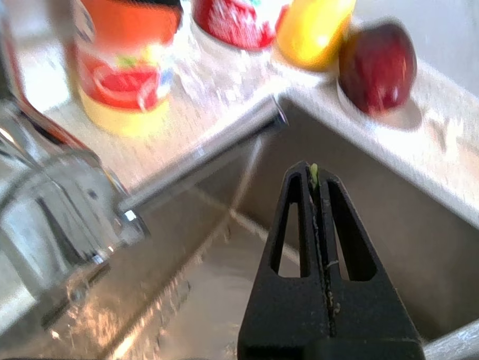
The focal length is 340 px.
Q1. What width must the gripper clear to close on the apple? Roughly is fine.
A1. Width-wise, the apple comes in at 8 cm.

Q2. Hey, which is nearer the camera, the can or the apple?
A2. Weighing the can against the apple for camera distance, the nearer is the can.

Q3. Could you work out the distance between the apple and the can? Roughly is fine.
A3. The distance from the apple to the can is 24 cm.

